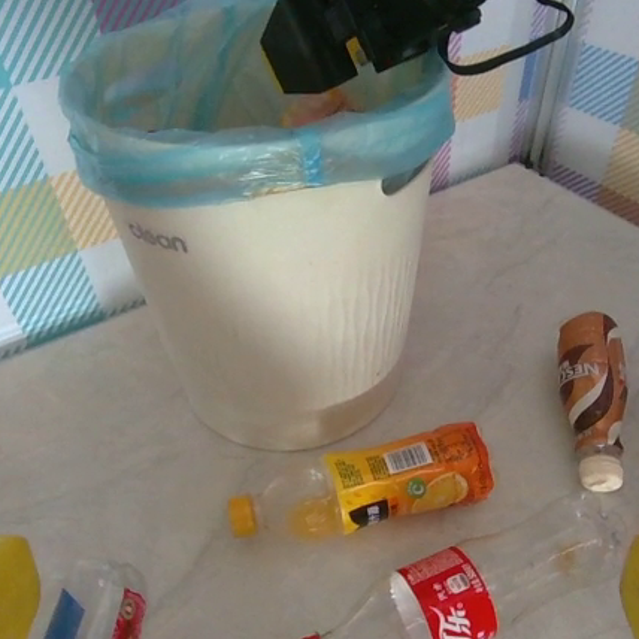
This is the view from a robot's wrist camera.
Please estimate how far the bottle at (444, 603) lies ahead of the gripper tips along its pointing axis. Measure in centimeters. 18.8
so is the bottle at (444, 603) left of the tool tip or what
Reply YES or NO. NO.
